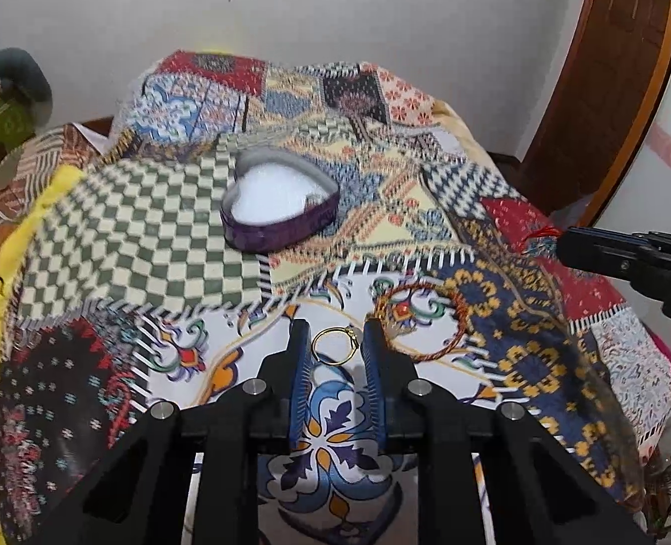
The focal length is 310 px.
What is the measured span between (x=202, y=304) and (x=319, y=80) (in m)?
0.66

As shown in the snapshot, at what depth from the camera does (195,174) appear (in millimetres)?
265

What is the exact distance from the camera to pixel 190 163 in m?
0.28

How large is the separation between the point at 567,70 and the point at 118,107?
2315mm

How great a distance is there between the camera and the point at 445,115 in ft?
2.10

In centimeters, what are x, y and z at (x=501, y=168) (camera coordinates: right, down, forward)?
(118.6, -72.3, 187.4)

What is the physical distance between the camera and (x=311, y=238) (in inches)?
9.96

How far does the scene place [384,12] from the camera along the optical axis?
40.37 inches

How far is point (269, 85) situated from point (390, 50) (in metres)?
1.00

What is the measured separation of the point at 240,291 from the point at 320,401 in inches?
4.24

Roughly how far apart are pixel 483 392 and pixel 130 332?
203 mm

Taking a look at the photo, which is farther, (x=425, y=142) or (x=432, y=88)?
(x=432, y=88)

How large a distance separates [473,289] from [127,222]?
28.2 centimetres

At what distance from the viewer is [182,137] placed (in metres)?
0.39

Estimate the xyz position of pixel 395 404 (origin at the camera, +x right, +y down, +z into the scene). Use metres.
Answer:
(0.016, 0.036, 0.077)

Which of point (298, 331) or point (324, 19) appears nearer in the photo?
point (298, 331)

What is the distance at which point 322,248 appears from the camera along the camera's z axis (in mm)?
237

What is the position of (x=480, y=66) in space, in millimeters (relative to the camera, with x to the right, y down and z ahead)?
(836, -1167, 1318)

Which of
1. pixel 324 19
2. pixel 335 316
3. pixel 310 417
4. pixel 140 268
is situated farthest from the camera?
pixel 324 19

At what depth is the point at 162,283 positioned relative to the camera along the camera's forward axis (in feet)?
0.66

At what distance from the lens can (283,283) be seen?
0.21m

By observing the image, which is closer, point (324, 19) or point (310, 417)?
point (310, 417)

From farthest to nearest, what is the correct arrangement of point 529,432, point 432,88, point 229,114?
point 432,88
point 229,114
point 529,432
